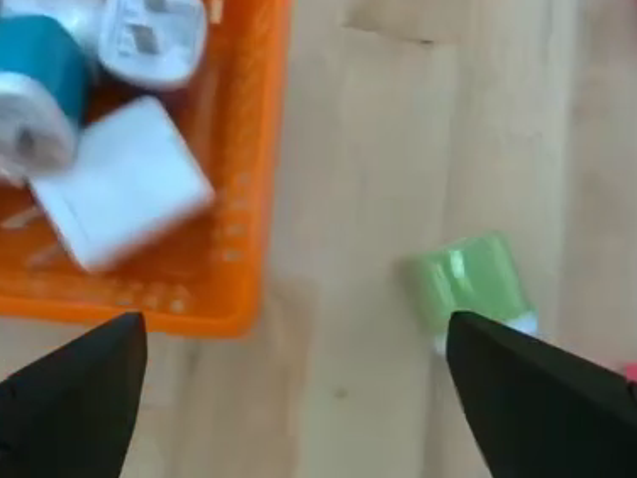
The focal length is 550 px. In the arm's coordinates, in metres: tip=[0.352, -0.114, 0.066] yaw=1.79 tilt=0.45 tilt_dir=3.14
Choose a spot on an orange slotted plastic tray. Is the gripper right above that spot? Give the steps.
Orange slotted plastic tray: at (192, 280)
Where the gripper would land: (259, 313)
Error right in the image ≈ -0.022 m
Error up in the image ≈ 0.011 m
Image right, in the arm's axes = (cos(yaw), sin(yaw)) = (cos(1.79), sin(1.79)) = (-0.217, 0.976)
Image up, in the arm's axes = (-sin(yaw), cos(yaw)) = (-0.976, -0.217)
Move = error right × image right + error up × image up = -0.022 × (-0.217, 0.976) + 0.011 × (-0.976, -0.217) = (-0.006, -0.024) m
New position = tip + move = (0.352, -0.114) + (-0.006, -0.024) = (0.346, -0.138) m
Length of the move = √((-0.006)² + (-0.024)²) = 0.025 m
Lined up (within 0.02 m)? 0.025 ≥ 0.02, so no
